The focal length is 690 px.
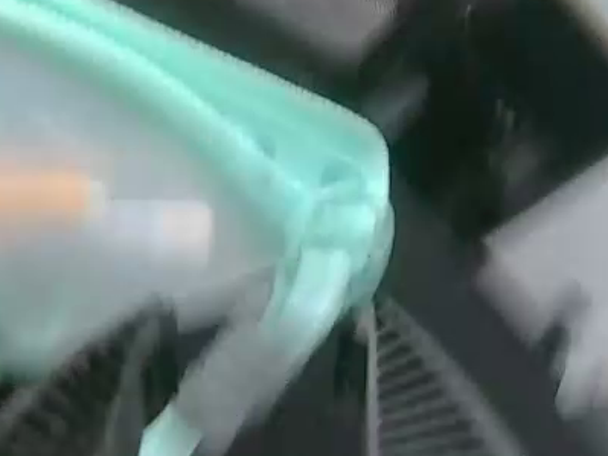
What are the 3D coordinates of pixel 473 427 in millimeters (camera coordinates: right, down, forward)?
(24, 29, 101)

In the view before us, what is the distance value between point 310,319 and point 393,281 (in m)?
0.351

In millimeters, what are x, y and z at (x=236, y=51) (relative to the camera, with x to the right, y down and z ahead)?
(-52, -137, 533)

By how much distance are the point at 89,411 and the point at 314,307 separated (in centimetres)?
5.5

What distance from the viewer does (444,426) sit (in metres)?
0.101

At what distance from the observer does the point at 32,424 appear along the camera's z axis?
96mm

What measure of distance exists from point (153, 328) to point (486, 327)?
1.449 ft

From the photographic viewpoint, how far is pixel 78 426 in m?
0.097

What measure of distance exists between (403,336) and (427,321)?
14.54 inches

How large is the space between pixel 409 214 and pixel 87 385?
1.494ft

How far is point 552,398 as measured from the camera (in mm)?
527

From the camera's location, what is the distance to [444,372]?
0.380 ft

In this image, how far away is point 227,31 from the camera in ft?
1.778

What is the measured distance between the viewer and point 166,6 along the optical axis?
1.680ft

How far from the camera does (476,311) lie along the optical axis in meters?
0.530

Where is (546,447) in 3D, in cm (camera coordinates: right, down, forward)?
(16.7, 15.2, 49.0)

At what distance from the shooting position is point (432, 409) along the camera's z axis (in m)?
0.105
